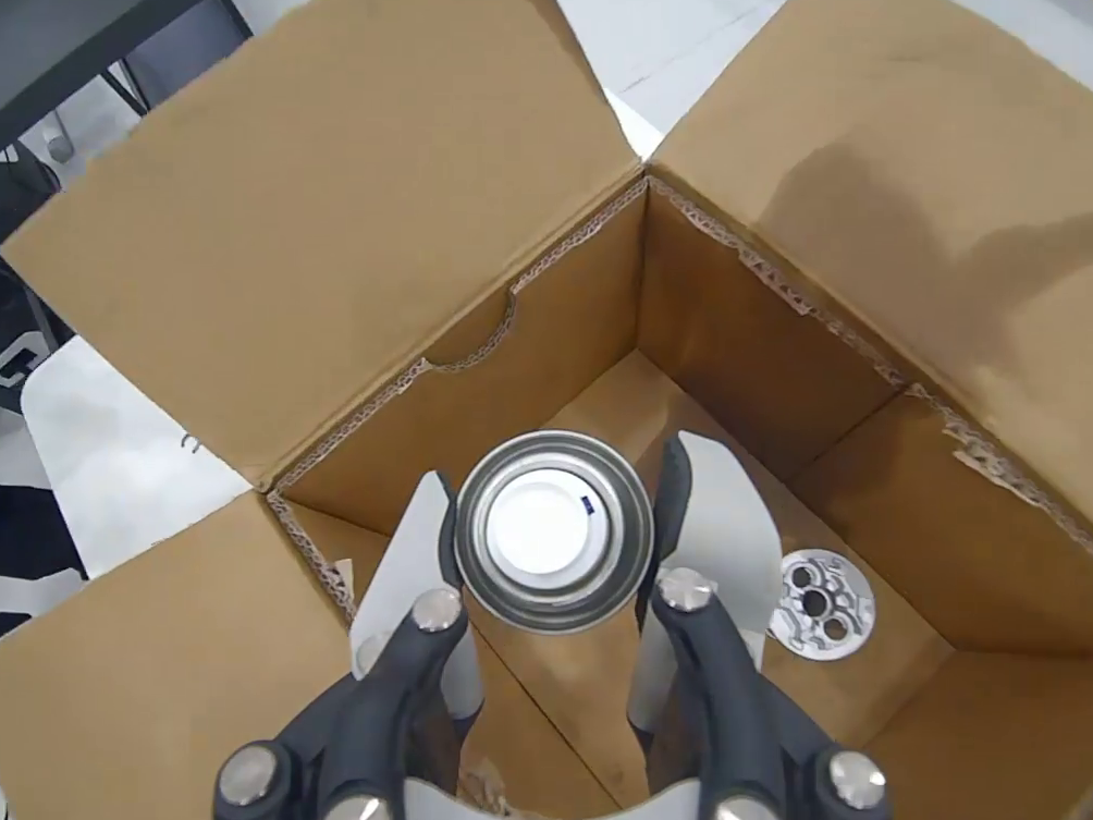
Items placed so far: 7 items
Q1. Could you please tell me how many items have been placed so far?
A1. 7 items

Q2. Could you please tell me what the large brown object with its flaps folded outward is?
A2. An open cardboard box

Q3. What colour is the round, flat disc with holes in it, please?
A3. Silver

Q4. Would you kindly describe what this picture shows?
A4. A two-fingered gripper holds a round metal object with a white centre above an open cardboard box that has a silver disc with holes lying inside.

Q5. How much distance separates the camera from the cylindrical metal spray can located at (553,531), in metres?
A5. Around 0.103 metres

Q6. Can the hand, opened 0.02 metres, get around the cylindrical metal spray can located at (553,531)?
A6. No

